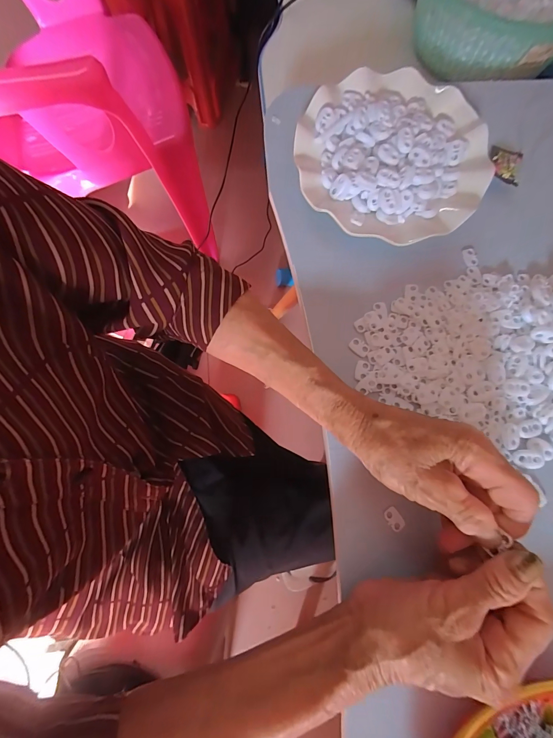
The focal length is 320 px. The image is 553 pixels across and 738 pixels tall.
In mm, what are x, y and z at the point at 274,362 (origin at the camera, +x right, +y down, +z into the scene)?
(-1, -5, 255)

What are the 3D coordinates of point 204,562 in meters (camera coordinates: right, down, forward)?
(-0.078, 0.210, 0.351)

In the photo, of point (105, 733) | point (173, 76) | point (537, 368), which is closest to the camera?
point (105, 733)

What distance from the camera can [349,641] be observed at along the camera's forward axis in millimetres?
197

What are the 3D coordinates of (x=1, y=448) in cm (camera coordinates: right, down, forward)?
(-15.5, 4.5, 18.3)

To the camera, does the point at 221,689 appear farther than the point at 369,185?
No

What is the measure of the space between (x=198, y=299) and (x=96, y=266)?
0.249ft

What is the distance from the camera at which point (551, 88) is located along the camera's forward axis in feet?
1.092

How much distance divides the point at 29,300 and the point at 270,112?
296 mm

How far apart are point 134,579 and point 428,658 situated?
291mm

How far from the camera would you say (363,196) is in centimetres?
29.7

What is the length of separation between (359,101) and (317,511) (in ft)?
1.437

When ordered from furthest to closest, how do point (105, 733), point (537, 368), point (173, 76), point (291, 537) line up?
point (173, 76) → point (291, 537) → point (537, 368) → point (105, 733)

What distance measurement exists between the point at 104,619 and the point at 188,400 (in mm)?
249

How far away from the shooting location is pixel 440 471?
198 millimetres

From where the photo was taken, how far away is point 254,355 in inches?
10.34

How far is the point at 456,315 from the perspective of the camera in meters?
0.288

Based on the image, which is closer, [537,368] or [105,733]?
[105,733]

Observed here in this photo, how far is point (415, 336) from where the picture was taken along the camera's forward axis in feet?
0.949

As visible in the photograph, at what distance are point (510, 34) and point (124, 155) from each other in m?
0.646

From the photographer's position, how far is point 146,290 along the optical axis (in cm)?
24.8

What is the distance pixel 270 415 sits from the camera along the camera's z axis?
20.82 inches
